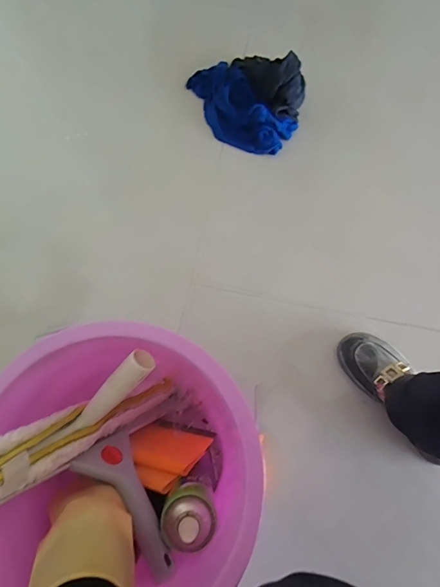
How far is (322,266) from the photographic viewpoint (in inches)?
27.51

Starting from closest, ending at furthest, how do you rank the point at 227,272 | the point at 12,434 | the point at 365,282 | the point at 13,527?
the point at 12,434 < the point at 13,527 < the point at 365,282 < the point at 227,272

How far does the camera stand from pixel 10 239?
2.831ft

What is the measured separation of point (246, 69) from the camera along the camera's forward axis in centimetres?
82.6

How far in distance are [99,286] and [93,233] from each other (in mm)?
145

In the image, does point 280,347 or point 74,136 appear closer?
point 280,347

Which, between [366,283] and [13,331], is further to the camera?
[13,331]

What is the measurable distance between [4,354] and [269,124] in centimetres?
76.5

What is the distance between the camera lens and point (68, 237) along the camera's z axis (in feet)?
3.140

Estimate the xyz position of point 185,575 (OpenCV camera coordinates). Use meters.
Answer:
(-0.037, 0.301, 0.402)

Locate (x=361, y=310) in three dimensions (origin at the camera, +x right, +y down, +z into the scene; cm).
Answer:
(26.5, 3.2, 70.3)

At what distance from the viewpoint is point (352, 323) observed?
0.709 m

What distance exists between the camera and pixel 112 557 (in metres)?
0.313

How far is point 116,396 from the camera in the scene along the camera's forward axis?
1.390 ft

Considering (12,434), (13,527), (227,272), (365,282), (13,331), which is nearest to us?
(12,434)

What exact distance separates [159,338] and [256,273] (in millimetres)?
373

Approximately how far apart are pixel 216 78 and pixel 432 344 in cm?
71.9

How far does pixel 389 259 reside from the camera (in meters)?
0.677

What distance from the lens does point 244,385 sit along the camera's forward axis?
0.790m

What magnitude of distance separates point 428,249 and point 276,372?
0.358 m

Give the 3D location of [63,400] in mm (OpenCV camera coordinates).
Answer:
(-194, 132, 467)

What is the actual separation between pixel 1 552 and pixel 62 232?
0.724 m

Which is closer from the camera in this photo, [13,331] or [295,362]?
[295,362]
